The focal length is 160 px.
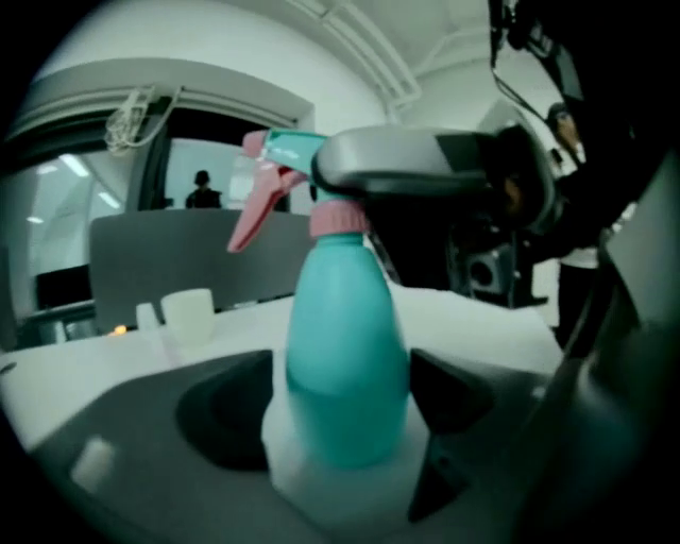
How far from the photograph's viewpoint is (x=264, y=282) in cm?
39.4

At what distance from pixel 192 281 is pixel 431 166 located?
17.10 inches

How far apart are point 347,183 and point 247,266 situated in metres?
0.372

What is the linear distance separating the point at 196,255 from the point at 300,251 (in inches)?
10.72

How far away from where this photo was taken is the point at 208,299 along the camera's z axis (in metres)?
0.213

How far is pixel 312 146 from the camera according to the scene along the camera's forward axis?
0.090m

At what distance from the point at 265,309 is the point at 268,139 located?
35.3cm

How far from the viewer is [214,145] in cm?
72.4

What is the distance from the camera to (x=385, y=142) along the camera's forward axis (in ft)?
0.211

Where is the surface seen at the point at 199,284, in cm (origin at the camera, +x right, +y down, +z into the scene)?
(-31.7, 2.7, 28.6)

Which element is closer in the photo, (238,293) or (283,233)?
(238,293)

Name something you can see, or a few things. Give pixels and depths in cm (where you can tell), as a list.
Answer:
- teal spray bottle (345, 361)
- pink collar (338, 218): 8.6 cm

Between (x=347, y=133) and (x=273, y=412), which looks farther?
(x=273, y=412)

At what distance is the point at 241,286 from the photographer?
35.5cm

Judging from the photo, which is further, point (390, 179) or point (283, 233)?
point (283, 233)

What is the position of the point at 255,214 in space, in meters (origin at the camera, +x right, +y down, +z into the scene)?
(-0.061, -0.041, 0.102)

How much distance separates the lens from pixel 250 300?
37.0 centimetres

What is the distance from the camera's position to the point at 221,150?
0.783 meters
